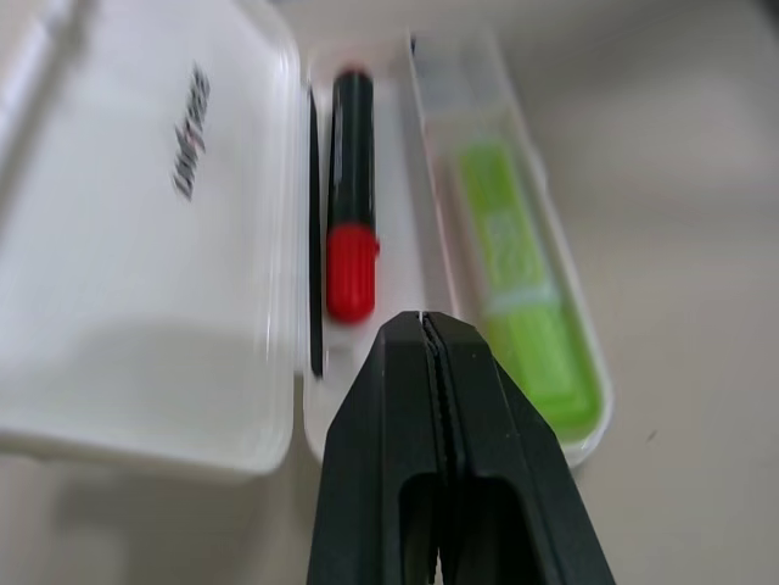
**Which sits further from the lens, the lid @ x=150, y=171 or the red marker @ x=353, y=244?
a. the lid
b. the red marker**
b

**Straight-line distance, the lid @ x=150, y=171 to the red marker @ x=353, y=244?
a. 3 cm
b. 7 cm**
b

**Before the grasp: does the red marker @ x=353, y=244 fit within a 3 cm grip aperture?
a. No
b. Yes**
b

